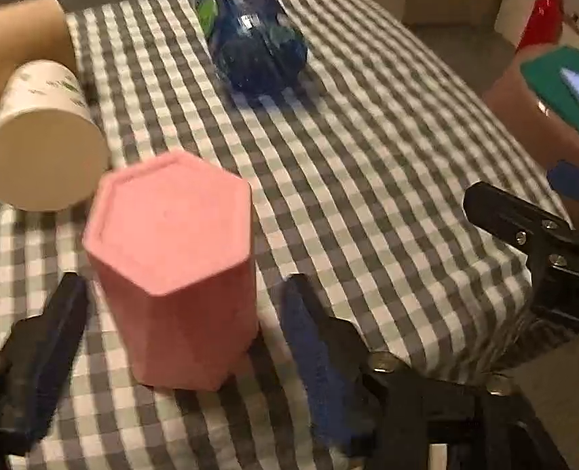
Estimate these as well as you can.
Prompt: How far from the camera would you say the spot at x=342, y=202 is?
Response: 25.0 cm.

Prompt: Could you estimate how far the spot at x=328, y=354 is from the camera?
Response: 8.8 cm.

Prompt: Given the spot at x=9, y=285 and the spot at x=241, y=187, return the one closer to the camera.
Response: The spot at x=241, y=187.

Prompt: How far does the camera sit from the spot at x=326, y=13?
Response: 38.4 cm.

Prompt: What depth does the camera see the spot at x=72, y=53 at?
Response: 24.2 cm.

